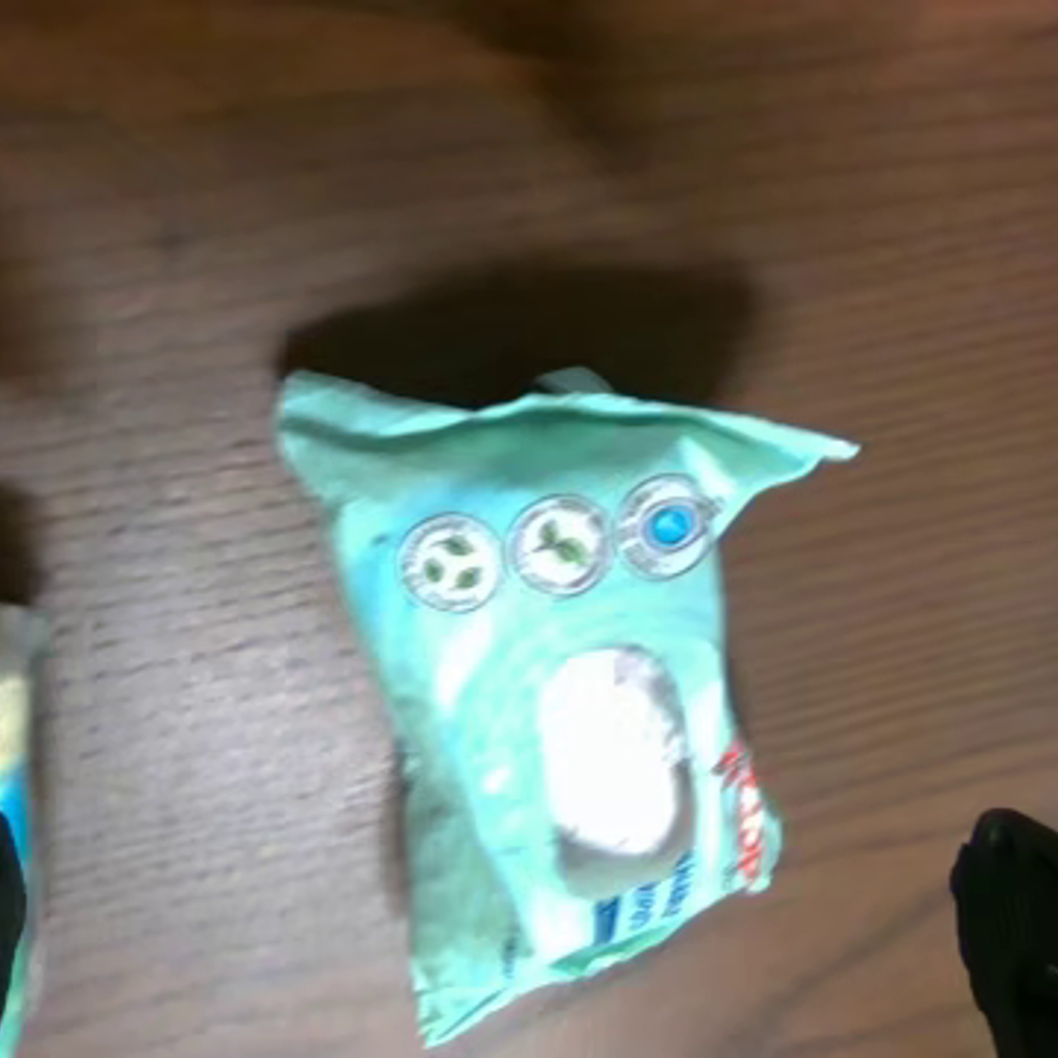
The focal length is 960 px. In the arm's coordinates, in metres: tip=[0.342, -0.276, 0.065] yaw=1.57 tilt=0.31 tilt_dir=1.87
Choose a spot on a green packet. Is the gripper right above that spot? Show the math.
Green packet: at (527, 512)
Spot straight below the gripper: (379, 653)
Offset right in the image ≈ 0.018 m
Offset up in the image ≈ 0.024 m
Image right, in the arm's axes = (cos(yaw), sin(yaw)) = (cos(1.57), sin(1.57)) = (0.001, 1.000)
Image up, in the arm's axes = (-sin(yaw), cos(yaw)) = (-1.000, 0.001)
Move = offset right · image right + offset up · image up = 0.018 · (0.001, 1.000) + 0.024 · (-1.000, 0.001) = (-0.024, 0.018) m
Goal = tip + move = (0.342, -0.276) + (-0.024, 0.018) = (0.318, -0.258) m
Distance to move = √((-0.024)² + 0.018²) = 0.030 m
Lined up (within 0.02 m)? 0.030 ≥ 0.02, so no
